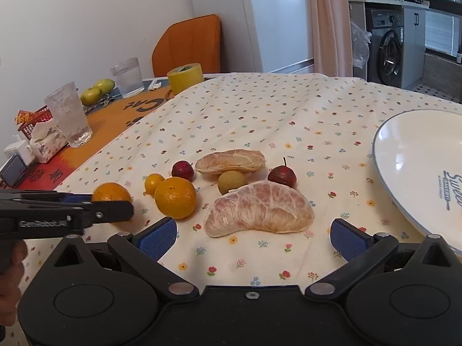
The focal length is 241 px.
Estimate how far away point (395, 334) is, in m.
0.04
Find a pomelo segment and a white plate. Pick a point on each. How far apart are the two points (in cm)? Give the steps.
Pomelo segment: at (260, 209), depth ≈ 19.3 cm
White plate: at (423, 142), depth ≈ 21.8 cm
Difference in the image plane ≈ 19.3 cm
Depth difference = 21.8 − 19.3 = 2.5 cm
Distance = √(difference in the image plane² + depth difference²) = √(19.3² + 2.5²) = 19.5 cm
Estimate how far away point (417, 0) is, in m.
1.55
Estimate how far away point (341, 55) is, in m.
1.09
